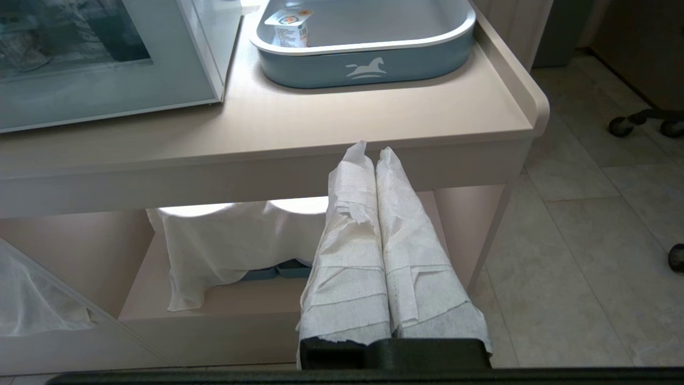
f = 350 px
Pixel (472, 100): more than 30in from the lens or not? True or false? False.
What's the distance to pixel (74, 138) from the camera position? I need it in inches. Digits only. 18.8
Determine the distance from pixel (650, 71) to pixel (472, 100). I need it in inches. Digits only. 76.5
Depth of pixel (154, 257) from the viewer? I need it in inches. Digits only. 36.7
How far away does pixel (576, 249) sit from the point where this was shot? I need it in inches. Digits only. 49.7
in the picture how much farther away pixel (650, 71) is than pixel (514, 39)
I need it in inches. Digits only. 27.9
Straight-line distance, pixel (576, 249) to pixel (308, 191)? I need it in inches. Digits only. 47.9
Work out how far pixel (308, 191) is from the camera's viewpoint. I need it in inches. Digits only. 19.0
